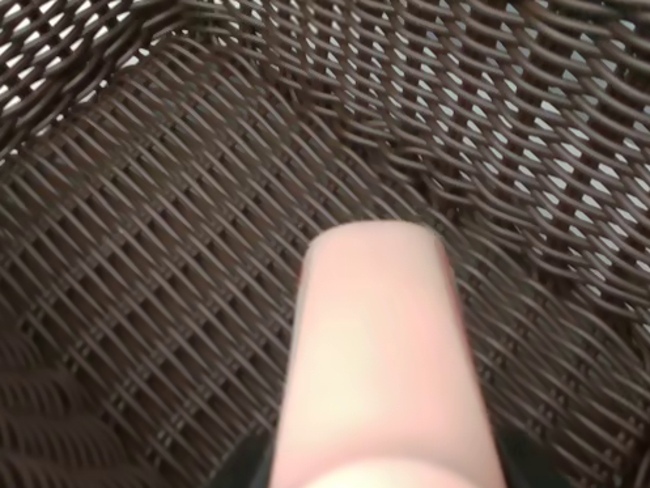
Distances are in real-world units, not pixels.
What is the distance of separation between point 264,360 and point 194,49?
0.147 m

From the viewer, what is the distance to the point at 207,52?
0.355m

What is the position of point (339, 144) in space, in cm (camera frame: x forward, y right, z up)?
(33.3, 0.6, 4.1)

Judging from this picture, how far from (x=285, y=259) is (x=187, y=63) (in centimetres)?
10.4

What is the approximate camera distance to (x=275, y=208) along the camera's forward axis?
0.322m

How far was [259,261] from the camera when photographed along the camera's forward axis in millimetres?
312

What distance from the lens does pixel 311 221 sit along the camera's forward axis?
320 millimetres

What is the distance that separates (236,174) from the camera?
0.330m

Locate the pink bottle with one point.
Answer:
[376,347]

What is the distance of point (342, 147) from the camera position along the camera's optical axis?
1.092 ft

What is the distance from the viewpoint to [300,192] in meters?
0.326

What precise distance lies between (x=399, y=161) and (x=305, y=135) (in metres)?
0.043

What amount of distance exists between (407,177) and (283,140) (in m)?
0.055

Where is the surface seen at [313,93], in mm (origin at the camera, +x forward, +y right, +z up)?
(338, -5, 63)

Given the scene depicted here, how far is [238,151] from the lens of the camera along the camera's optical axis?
336 millimetres
